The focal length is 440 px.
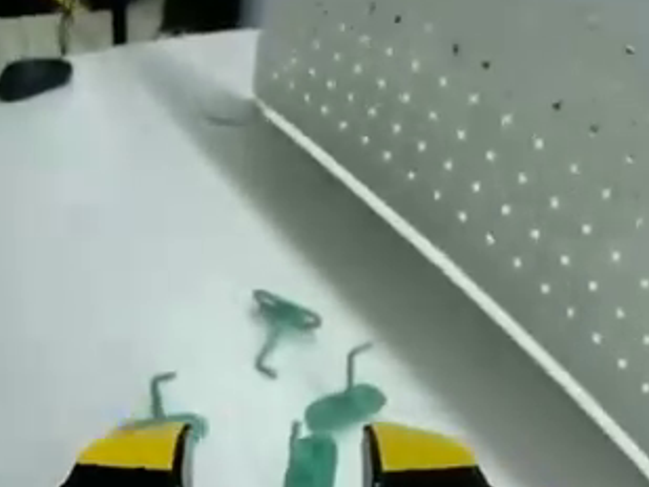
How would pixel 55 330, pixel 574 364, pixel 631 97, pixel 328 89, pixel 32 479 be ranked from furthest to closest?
pixel 328 89 → pixel 574 364 → pixel 55 330 → pixel 631 97 → pixel 32 479

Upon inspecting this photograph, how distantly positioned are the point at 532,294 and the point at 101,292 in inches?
10.99

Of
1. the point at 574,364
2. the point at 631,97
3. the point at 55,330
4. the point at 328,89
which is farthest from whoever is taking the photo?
the point at 328,89

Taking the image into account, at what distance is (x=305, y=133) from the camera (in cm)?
40.8

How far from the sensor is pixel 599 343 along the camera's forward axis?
242 mm

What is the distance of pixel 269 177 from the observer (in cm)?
37.2

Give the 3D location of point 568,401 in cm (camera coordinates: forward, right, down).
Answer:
(26.3, 17.1, 11.1)

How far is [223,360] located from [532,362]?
0.21 m

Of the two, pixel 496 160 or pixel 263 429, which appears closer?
pixel 263 429

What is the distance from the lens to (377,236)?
345mm

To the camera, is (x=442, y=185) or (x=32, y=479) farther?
(x=442, y=185)

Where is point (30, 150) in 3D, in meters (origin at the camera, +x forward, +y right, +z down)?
(0.334, -0.265, -0.083)

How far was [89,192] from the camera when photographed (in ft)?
1.03

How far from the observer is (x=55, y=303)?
0.24m

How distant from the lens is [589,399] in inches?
10.08

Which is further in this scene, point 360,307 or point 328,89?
point 328,89

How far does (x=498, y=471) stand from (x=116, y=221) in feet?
1.00

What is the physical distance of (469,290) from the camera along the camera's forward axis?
0.32 m

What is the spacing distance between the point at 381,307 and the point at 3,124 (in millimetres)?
401

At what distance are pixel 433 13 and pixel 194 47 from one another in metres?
0.41

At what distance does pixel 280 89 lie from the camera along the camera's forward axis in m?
0.41

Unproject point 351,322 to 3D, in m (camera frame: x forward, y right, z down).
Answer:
(0.280, 0.018, 0.050)

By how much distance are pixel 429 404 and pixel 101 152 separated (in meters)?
0.33
